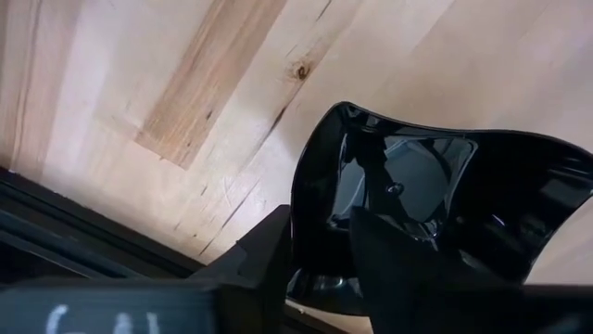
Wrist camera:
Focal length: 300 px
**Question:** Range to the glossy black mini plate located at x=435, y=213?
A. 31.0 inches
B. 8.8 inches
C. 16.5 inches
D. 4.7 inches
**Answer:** D.

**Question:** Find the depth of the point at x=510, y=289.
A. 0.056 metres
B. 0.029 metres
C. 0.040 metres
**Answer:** C.

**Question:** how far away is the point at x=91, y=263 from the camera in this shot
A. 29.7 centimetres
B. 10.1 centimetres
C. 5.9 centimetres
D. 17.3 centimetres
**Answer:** D.

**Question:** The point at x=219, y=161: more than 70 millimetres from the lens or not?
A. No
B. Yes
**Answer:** B.

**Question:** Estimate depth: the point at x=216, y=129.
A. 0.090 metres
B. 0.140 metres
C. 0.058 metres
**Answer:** B.

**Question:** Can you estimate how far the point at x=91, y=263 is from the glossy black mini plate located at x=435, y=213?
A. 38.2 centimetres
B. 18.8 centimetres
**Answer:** B.

